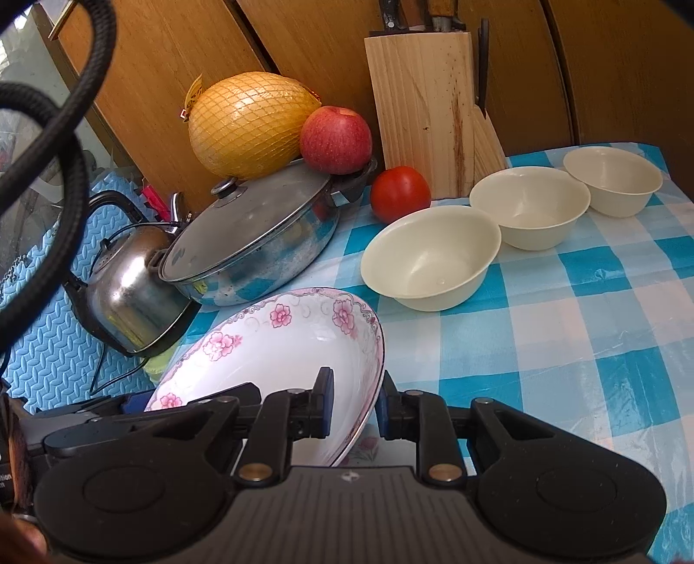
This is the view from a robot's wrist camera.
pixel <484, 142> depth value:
30.4 cm
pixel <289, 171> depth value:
37.8 cm
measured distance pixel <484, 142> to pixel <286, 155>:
23.7 cm
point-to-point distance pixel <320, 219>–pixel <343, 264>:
5.8 cm
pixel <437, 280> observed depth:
28.0 cm
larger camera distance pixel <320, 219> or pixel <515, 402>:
pixel <320, 219>
